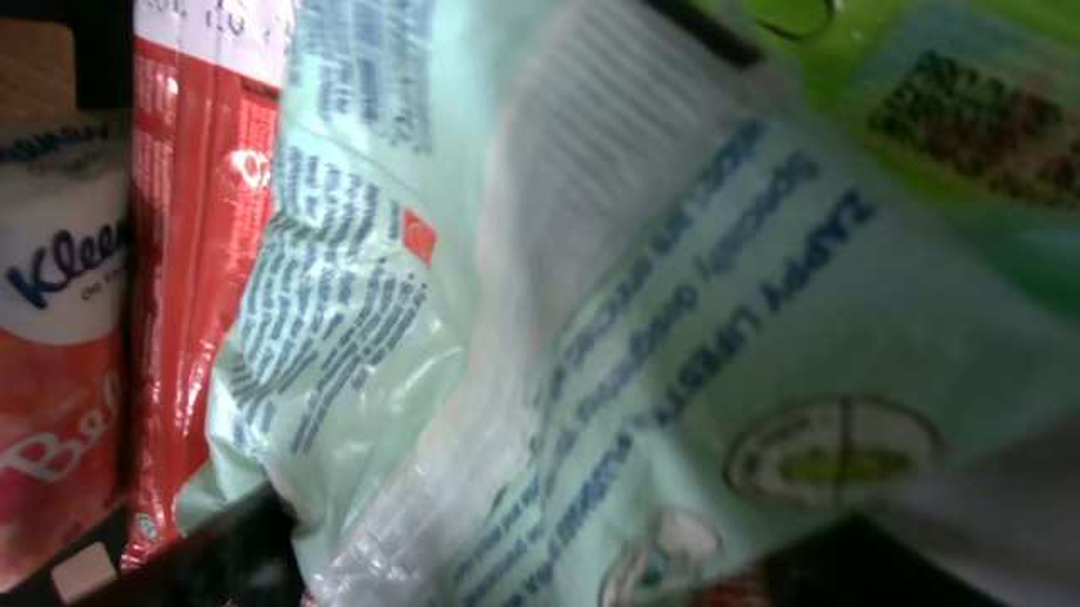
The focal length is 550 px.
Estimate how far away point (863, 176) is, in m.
0.067
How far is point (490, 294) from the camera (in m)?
0.078
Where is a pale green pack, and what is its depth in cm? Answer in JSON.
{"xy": [620, 334], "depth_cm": 7.1}
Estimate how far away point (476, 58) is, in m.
0.072
